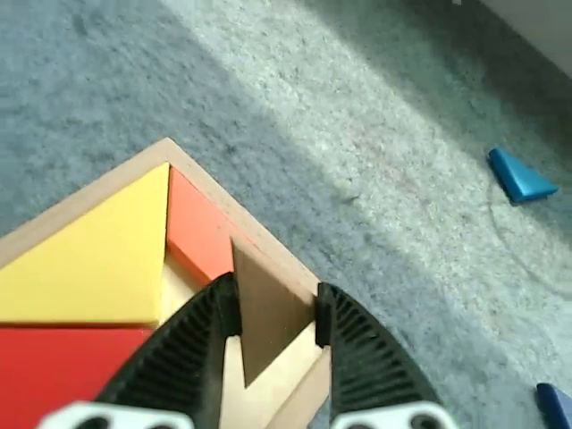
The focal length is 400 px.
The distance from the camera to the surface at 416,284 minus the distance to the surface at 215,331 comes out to nine centimetres.
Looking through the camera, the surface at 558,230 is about twenty-five centimetres away.
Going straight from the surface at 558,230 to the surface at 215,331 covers twenty-four centimetres.
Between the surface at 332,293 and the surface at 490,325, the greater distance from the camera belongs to the surface at 490,325.
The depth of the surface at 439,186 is twenty-three centimetres.
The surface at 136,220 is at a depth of sixteen centimetres.
